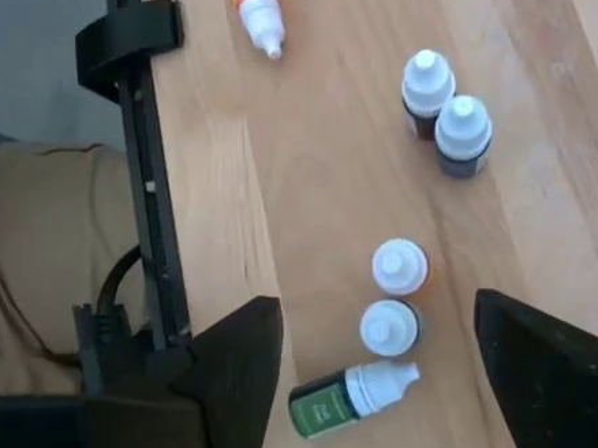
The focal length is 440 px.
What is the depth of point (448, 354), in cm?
16.3
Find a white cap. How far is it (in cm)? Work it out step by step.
Location: (397, 260)
Edge pixels: (400, 239), (400, 295)
Apparent size = 295 - 239 = 56 px
Physical size ≈ 1.8 cm
Depth = focal length * physical size / apparent size = 440 * 1.8 / 56 = 14.1 cm
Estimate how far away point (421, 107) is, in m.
0.145
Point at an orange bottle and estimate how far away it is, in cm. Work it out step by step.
Location: (261, 28)
Edge pixels: (241, 23), (280, 16)
Apparent size = sqrt((280 - 241)^2 + (23 - 16)^2) = 40 px
Physical size ≈ 1.7 cm
Depth = focal length * physical size / apparent size = 440 * 1.7 / 40 = 18.7 cm
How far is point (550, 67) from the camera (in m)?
0.167
